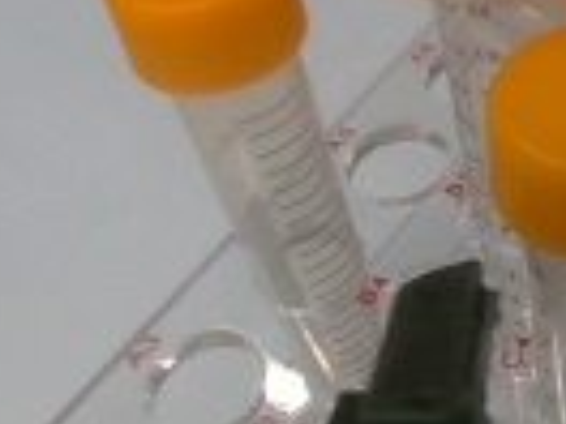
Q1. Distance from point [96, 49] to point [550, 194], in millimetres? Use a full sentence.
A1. The estimated distance from point [96, 49] to point [550, 194] is 268 millimetres.

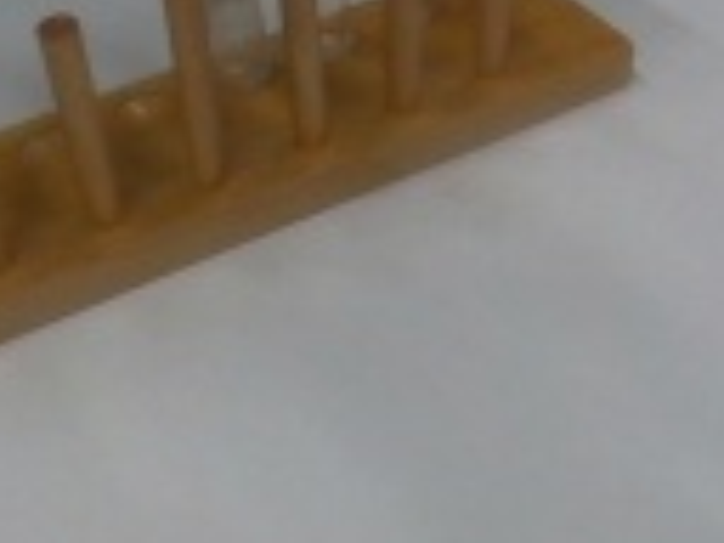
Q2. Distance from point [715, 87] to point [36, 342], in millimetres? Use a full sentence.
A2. The estimated distance from point [715, 87] to point [36, 342] is 213 millimetres.

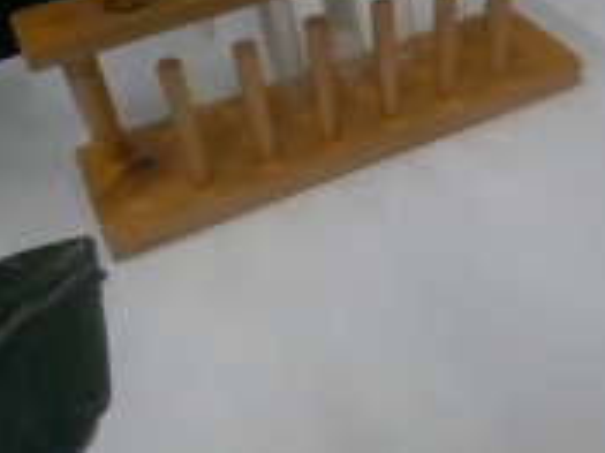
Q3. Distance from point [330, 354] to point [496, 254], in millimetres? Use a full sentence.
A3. The estimated distance from point [330, 354] to point [496, 254] is 79 millimetres.

